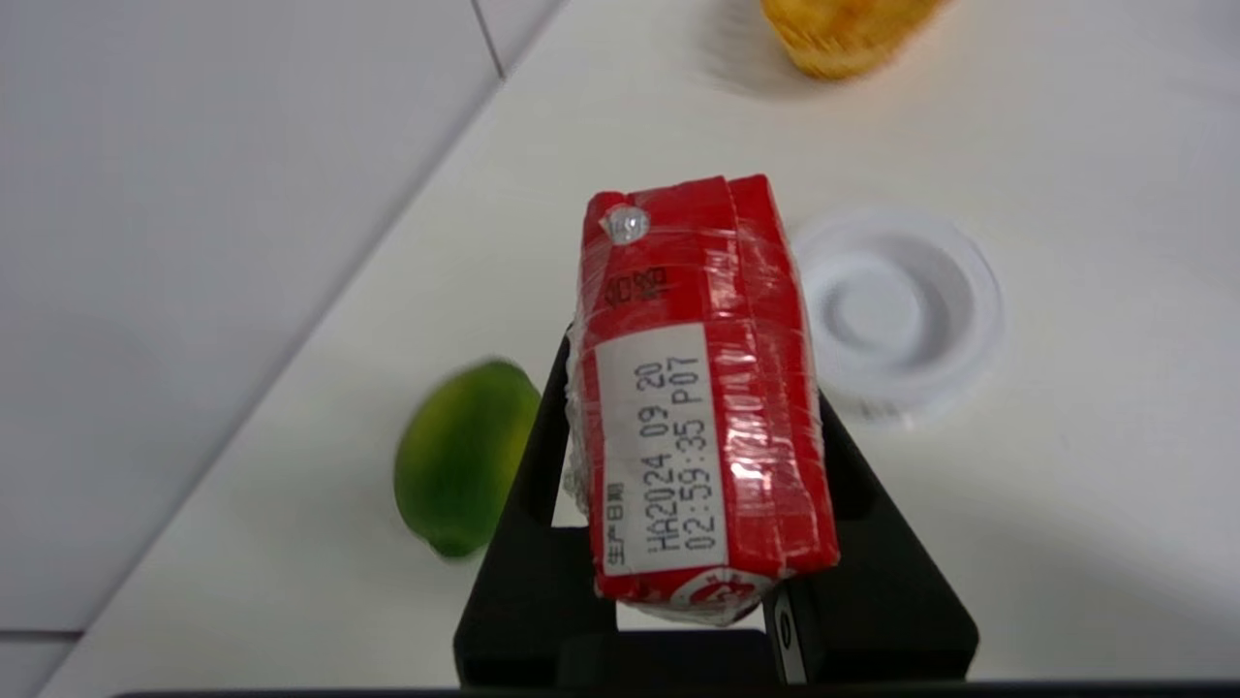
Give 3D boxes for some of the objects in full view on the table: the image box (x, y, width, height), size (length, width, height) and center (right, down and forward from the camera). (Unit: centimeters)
- white plastic lid: [791, 207, 213, 218], [12.2, 9.3, 1.8], [14.3, -2.4, 31.4] cm

